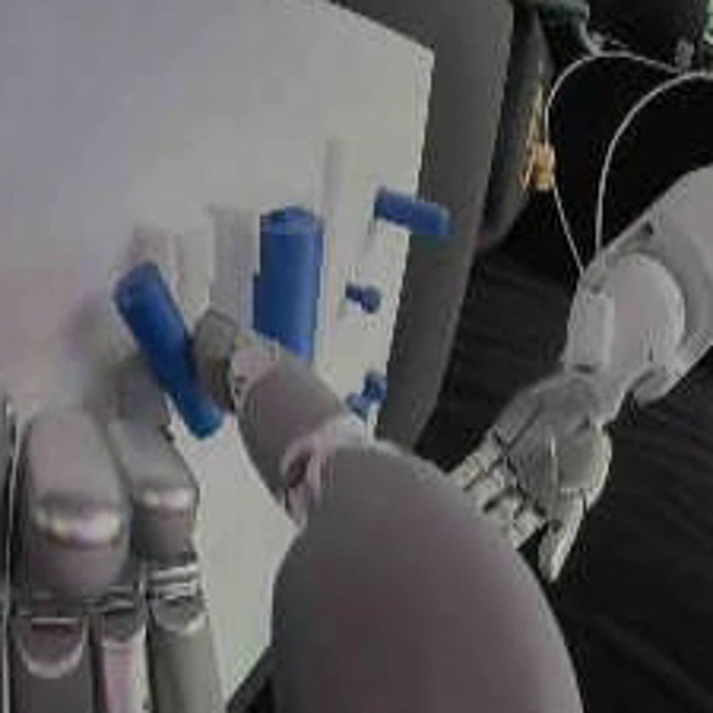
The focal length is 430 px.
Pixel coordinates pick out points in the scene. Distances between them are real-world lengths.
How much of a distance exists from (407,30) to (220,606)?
0.319 m

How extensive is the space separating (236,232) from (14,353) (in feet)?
0.297

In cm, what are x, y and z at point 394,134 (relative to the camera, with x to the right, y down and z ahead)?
(2.9, -11.5, 27.6)

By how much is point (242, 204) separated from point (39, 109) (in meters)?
0.084

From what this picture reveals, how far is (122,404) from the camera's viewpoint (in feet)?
0.410

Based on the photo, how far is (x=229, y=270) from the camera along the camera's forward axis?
160mm

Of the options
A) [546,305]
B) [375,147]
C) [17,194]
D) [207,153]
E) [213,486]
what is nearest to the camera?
[17,194]

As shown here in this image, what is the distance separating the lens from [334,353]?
271 millimetres

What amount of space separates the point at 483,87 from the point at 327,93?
0.394 metres

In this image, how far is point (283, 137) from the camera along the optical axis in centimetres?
17.0

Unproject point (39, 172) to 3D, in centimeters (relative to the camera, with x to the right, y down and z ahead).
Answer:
(-7.3, -4.1, 8.3)

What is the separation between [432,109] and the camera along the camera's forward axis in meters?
0.346

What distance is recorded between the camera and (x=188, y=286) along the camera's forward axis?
0.141 meters

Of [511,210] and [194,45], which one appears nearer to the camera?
[194,45]

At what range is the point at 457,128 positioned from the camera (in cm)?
43.7

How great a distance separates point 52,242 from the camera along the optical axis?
0.091 meters

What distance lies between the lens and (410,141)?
0.307 metres

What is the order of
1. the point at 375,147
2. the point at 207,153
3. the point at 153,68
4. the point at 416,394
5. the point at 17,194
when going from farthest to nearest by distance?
1. the point at 416,394
2. the point at 375,147
3. the point at 207,153
4. the point at 153,68
5. the point at 17,194

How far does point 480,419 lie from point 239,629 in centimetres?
124.8

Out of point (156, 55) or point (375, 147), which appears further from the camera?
point (375, 147)

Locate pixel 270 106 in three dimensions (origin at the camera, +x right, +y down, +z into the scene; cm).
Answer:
(-2.8, -7.9, 15.9)

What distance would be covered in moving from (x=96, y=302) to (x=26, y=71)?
56 mm

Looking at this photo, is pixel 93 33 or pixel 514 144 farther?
pixel 514 144
